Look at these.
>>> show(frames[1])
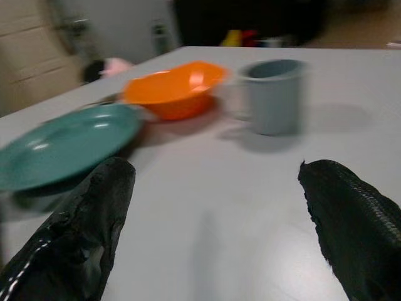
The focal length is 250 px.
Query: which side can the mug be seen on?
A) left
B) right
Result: B) right
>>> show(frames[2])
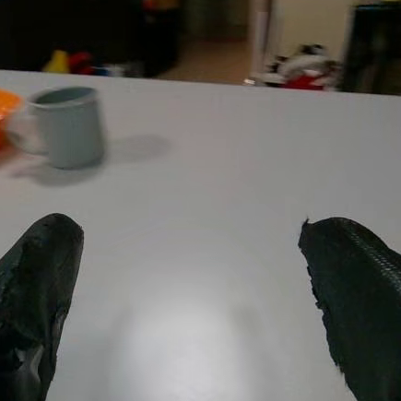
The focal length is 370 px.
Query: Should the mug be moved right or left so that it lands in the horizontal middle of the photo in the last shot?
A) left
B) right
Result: B) right
